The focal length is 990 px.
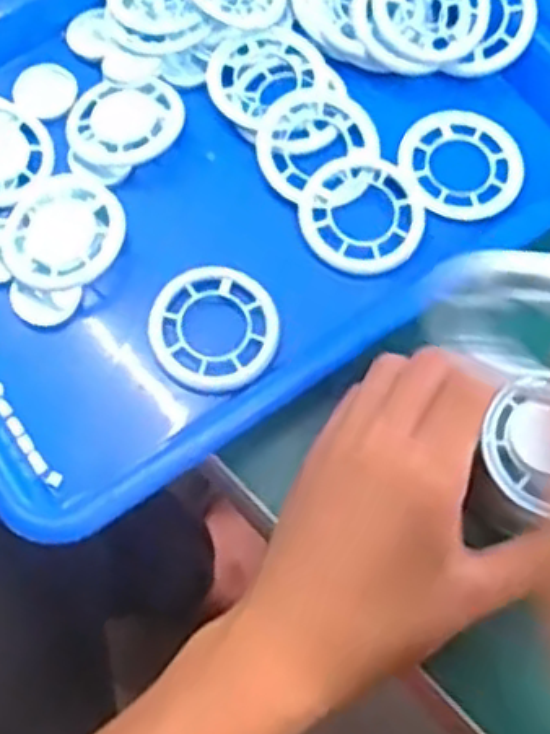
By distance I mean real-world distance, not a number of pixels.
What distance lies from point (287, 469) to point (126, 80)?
208 mm

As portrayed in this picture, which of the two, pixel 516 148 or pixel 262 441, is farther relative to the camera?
pixel 516 148

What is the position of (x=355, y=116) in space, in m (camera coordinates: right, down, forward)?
(0.039, -0.121, 0.479)

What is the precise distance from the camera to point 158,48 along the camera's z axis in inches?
19.05

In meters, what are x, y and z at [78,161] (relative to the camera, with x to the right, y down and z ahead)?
(-0.094, -0.098, 0.464)

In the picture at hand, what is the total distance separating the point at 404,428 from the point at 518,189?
155 millimetres

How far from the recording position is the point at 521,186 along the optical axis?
1.561 ft

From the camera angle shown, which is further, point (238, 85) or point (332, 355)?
point (238, 85)

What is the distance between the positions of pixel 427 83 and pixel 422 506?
0.748 ft

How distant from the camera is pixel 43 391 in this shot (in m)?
0.434

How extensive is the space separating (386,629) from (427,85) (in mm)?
267

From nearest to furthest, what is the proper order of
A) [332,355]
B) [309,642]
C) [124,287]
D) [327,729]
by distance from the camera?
[309,642] < [332,355] < [124,287] < [327,729]

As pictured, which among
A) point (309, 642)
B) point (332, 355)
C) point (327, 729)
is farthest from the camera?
point (327, 729)

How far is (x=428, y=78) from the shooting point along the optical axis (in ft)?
1.611

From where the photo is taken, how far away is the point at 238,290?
1.467ft

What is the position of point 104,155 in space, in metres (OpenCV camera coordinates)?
(-0.081, -0.101, 0.462)

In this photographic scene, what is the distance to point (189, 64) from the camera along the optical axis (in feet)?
1.588

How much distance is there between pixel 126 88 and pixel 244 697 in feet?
0.936

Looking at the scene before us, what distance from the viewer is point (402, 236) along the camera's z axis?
18.10 inches

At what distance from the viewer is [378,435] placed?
388 millimetres

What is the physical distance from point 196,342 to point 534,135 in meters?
0.193

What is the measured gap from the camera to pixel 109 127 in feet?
1.533

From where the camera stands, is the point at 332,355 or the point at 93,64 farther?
the point at 93,64
